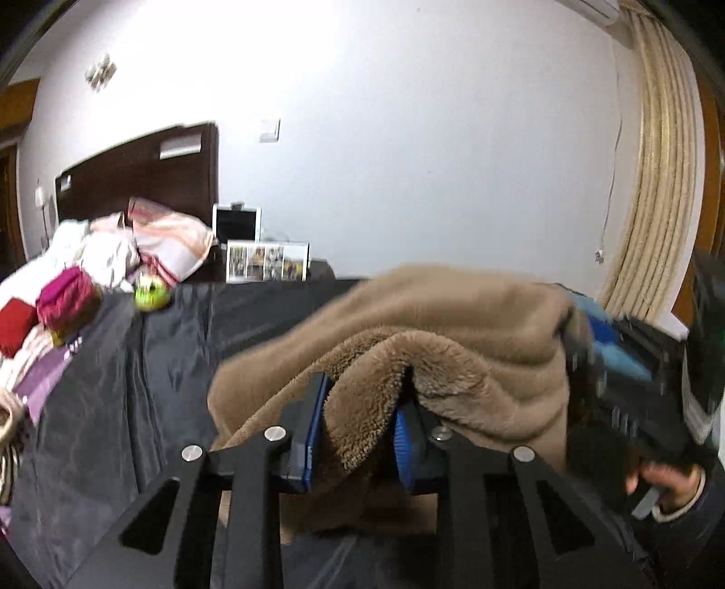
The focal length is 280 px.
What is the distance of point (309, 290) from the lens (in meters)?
0.509

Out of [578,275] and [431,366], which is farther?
[578,275]

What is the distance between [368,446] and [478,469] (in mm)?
42

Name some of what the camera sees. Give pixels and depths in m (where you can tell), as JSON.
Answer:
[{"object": "black sheet", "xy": [136, 385], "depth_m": 0.259}, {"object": "green toy", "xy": [152, 297], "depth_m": 0.391}, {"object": "brown fleece garment", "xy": [453, 345]}, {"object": "curtain", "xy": [657, 204]}]

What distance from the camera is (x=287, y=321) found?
0.422 meters

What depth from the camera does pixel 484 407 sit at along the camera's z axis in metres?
0.095

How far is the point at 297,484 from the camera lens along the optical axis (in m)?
0.064

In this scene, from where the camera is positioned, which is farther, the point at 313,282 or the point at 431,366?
the point at 313,282

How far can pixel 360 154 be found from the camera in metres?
0.934

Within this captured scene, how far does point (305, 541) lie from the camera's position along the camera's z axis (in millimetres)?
160

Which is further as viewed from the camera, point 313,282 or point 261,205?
point 261,205

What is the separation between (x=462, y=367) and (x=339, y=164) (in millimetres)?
1045

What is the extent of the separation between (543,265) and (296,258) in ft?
3.460

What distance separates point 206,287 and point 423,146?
882 millimetres

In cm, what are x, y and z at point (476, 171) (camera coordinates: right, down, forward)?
(45.9, -53.1, 91.1)

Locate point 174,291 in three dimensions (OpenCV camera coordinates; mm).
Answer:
(-355, -35, 457)

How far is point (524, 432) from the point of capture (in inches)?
3.88

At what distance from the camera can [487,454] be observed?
0.222 feet
